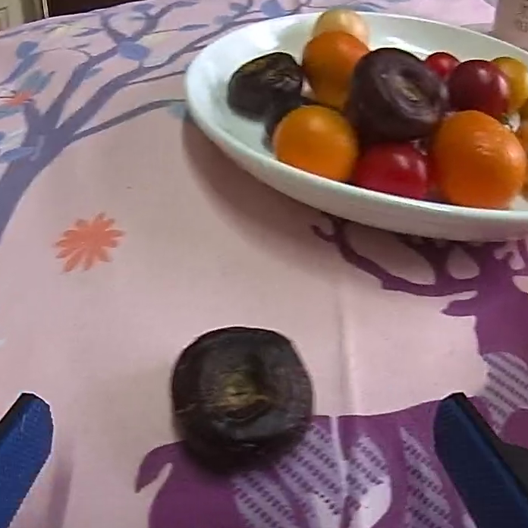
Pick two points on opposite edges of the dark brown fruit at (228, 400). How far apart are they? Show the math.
True size ≈ 4.0 cm
Edge pixels: (172, 412), (312, 383)
Size in pixels = √((312 − 172)² + (412 − 383)²) = 143 px
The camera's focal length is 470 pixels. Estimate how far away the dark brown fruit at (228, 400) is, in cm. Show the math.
Distance from the camera = focal length × true size ÷ size in pixels = 470 × 4.0 ÷ 143 = 13.1 cm
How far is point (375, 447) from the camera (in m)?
0.131
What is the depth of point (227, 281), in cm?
18.0
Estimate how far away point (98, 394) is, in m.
0.150
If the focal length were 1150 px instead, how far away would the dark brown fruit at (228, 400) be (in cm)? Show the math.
Distance from the camera = focal length × true size ÷ size in pixels = 1150 × 4.0 ÷ 143 = 32.2 cm
